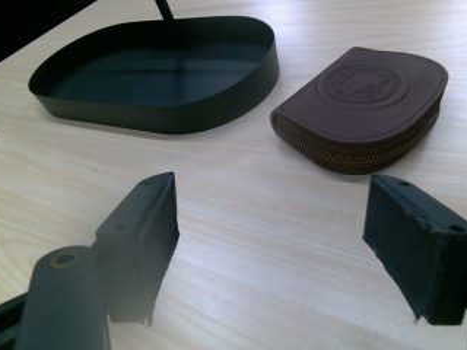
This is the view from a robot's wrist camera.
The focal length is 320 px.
What's the brown zip pouch's width? Roughly is fine. Write numbers in words.
=> eleven centimetres
Depth to the brown zip pouch, please. Roughly is fine. Write numbers in words.
=> nineteen centimetres
